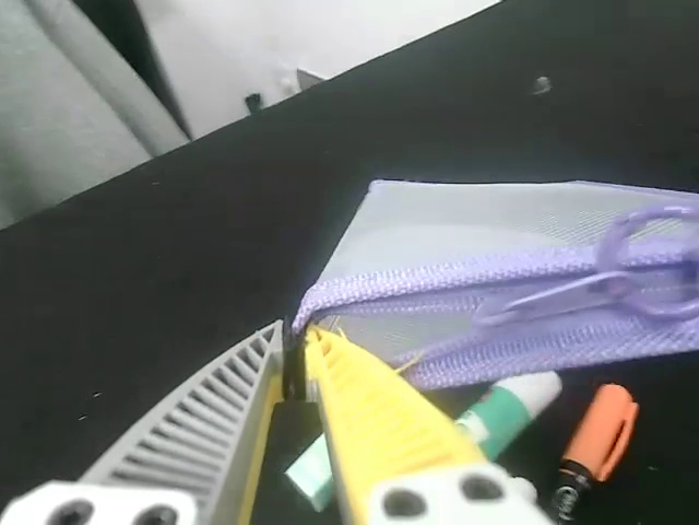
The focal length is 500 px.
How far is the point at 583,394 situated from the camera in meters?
0.216

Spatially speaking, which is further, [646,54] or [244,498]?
[646,54]

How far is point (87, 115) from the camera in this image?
54.4 cm

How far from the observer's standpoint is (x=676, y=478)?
186 mm

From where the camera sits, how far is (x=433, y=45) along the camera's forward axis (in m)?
0.482

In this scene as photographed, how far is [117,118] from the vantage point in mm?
566

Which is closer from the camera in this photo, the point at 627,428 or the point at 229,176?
the point at 627,428

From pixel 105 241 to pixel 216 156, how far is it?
0.391 feet

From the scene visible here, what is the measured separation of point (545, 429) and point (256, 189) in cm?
26.6

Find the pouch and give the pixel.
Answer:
(492, 232)

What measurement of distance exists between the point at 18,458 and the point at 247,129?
1.027 feet

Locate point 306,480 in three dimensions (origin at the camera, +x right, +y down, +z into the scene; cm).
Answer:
(-1.2, 9.0, 20.0)

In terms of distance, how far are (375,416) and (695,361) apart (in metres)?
0.196

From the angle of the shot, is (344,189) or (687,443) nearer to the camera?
(687,443)

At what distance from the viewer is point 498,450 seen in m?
0.196

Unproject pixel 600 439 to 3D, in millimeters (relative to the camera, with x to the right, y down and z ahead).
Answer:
(102, 71, 193)

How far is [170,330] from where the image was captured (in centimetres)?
29.3

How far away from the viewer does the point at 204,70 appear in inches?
46.37
